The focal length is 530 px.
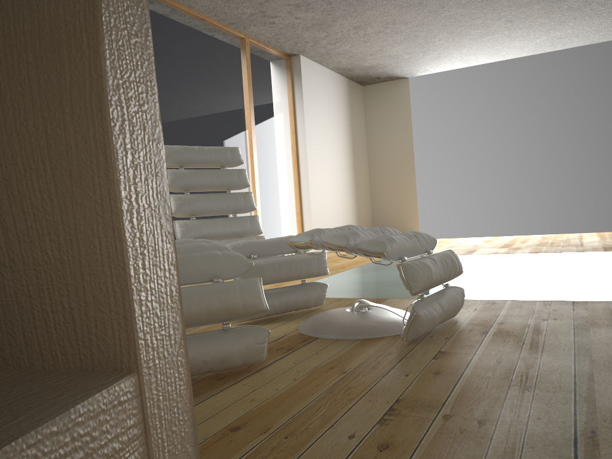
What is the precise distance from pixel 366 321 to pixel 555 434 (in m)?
1.09

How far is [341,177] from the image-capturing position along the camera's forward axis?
7.35m

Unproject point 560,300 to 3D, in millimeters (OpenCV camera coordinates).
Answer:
(1239, 422, 2575)

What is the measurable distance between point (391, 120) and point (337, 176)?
1.55 meters

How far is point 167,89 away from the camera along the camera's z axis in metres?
4.52

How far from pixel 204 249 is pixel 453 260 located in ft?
3.42

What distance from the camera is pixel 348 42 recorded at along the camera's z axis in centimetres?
611

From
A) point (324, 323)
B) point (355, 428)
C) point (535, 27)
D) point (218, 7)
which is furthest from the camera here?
point (535, 27)

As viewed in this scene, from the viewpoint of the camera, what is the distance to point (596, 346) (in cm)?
175

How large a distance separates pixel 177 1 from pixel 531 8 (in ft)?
11.6

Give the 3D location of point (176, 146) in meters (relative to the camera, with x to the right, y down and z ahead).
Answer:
(-0.77, -0.40, 3.13)

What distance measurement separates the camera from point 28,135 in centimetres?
24

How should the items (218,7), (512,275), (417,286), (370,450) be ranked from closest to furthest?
1. (370,450)
2. (417,286)
3. (512,275)
4. (218,7)

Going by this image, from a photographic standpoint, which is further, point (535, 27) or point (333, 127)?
point (333, 127)

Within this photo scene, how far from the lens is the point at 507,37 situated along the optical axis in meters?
6.34

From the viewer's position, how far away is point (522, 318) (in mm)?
2237

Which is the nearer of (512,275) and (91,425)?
(91,425)

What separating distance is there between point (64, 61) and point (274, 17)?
17.4 ft

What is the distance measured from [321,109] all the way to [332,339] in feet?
16.9

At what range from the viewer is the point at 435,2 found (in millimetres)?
5103

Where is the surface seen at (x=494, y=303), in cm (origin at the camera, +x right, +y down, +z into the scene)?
(93, 44, 260)

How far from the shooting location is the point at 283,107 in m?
6.31

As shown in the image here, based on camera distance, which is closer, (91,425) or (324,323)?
(91,425)
